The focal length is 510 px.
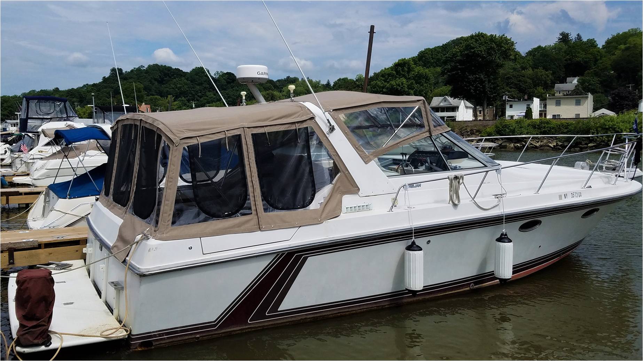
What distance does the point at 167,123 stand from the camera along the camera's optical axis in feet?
15.8

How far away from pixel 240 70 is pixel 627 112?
41.5m

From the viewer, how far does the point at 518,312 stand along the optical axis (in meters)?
6.06

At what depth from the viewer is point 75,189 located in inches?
360

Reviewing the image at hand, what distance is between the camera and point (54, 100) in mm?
24344

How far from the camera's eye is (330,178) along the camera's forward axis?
5555 mm

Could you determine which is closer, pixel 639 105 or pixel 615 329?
pixel 615 329

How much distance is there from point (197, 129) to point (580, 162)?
249 inches

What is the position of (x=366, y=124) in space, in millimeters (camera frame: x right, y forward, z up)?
(511, 5863, 639)

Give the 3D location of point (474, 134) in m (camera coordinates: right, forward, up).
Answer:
(13.46, 45.00, 4.02)

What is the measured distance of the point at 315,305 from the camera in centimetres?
547

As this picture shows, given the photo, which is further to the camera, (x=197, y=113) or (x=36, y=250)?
(x=36, y=250)

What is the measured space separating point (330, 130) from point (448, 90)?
238 ft

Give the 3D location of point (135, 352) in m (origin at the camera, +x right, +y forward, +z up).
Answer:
(-1.76, 4.85, -1.63)

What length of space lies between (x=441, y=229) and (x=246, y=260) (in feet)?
7.37

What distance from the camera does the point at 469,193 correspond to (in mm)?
6125

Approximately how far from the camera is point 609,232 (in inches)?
377

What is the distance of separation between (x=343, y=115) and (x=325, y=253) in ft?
5.19

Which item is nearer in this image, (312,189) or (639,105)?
(312,189)

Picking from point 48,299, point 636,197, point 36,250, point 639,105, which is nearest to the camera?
point 48,299

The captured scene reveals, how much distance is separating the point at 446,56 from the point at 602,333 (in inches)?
1923

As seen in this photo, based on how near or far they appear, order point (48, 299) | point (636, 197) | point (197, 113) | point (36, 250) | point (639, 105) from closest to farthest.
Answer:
1. point (48, 299)
2. point (197, 113)
3. point (36, 250)
4. point (636, 197)
5. point (639, 105)

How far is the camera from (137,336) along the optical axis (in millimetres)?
4680
